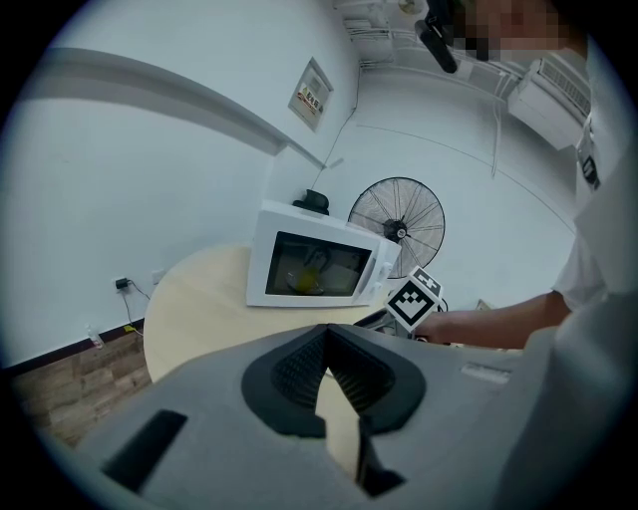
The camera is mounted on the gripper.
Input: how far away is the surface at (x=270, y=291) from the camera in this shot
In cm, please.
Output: 35.6 centimeters
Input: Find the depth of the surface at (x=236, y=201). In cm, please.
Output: 104.1 centimeters
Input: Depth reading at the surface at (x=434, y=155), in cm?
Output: 118.9 centimeters
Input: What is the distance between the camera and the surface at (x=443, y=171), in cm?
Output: 117.5 centimeters
